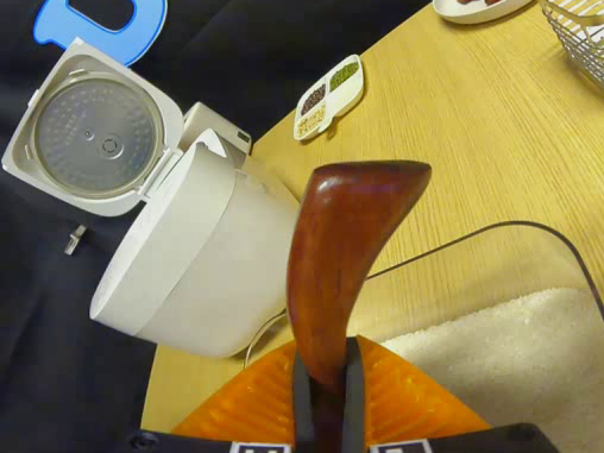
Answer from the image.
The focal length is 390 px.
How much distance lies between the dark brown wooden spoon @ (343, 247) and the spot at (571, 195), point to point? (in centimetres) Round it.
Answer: 22 cm
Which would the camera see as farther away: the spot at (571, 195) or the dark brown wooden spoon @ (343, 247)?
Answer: the spot at (571, 195)
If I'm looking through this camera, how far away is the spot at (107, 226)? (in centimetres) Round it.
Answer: 97 cm
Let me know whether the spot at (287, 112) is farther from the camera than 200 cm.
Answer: no
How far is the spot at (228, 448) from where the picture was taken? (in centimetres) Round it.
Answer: 8 cm
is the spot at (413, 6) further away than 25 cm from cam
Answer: yes
